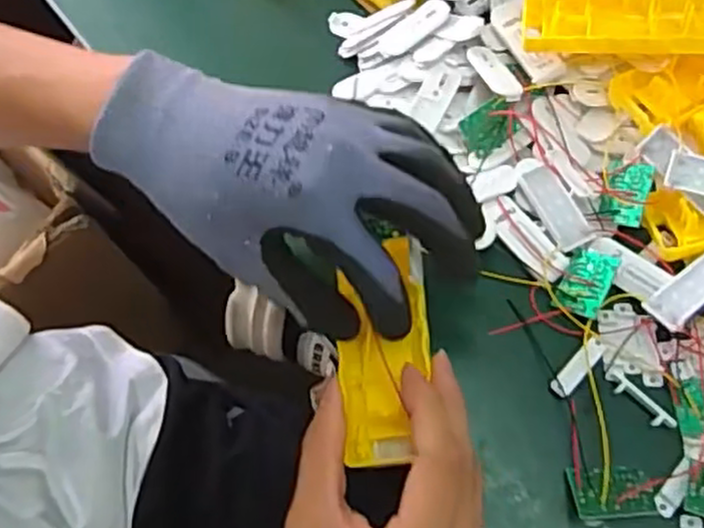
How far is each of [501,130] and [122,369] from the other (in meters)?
0.299

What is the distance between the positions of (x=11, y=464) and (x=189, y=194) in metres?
0.239

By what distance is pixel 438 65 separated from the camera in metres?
0.423

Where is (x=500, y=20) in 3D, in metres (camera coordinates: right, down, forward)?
(0.090, -0.148, 0.422)

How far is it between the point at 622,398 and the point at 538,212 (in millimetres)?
106

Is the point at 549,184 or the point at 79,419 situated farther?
the point at 79,419

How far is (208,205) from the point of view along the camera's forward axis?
292 millimetres

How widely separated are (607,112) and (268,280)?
0.226 meters

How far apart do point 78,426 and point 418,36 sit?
315mm

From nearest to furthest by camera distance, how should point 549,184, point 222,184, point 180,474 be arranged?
point 222,184 < point 549,184 < point 180,474

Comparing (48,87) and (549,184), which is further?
(549,184)

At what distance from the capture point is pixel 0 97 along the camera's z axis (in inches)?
13.00

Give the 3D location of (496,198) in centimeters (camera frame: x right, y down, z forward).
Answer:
(8.2, -3.7, 40.1)

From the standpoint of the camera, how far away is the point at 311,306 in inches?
12.80

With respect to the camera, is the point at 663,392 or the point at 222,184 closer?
the point at 222,184

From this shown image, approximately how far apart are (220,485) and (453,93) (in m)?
0.275

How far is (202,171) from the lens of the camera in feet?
0.954

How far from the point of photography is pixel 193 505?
448mm

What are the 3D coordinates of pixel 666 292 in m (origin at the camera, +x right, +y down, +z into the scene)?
(0.159, 0.013, 0.359)

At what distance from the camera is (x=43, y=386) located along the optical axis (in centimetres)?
46.8

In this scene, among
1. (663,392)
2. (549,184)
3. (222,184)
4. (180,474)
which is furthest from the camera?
(180,474)

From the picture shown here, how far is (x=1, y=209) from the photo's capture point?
2.654 feet

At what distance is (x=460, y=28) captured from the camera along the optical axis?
42.3 centimetres
